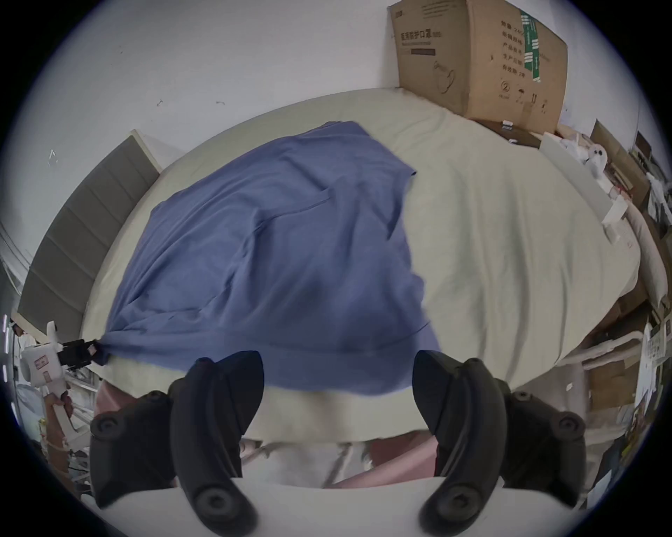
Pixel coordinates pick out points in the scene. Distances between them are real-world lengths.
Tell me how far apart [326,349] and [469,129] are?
0.583 metres

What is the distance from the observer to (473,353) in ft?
0.459

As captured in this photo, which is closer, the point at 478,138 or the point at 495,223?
the point at 495,223

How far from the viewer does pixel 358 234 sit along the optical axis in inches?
8.93

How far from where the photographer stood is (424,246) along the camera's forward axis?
20.4 centimetres

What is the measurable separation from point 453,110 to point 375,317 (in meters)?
0.708

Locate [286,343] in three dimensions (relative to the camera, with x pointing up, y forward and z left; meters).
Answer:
(-0.070, 0.174, 0.047)

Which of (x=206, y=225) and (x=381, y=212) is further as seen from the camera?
(x=206, y=225)

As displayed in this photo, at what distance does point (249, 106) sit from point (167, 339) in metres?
1.117

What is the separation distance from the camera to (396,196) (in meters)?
0.250

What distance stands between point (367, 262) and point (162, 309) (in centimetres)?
31.3

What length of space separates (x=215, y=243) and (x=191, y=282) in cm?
7.1

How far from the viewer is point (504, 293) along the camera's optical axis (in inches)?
6.20

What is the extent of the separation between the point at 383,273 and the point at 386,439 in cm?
15.5

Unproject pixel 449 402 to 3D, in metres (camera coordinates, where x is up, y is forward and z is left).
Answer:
(-0.056, 0.061, -0.047)

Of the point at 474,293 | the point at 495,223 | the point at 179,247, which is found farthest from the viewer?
the point at 179,247

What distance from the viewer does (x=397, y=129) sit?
366mm

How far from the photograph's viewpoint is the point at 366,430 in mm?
129

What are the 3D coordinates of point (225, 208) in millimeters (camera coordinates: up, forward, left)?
(113, 323, 206)

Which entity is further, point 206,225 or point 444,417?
point 206,225

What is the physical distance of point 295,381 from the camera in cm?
15.6

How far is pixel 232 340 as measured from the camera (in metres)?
0.185

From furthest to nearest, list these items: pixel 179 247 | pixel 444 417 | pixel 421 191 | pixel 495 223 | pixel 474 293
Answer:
pixel 179 247, pixel 421 191, pixel 495 223, pixel 474 293, pixel 444 417
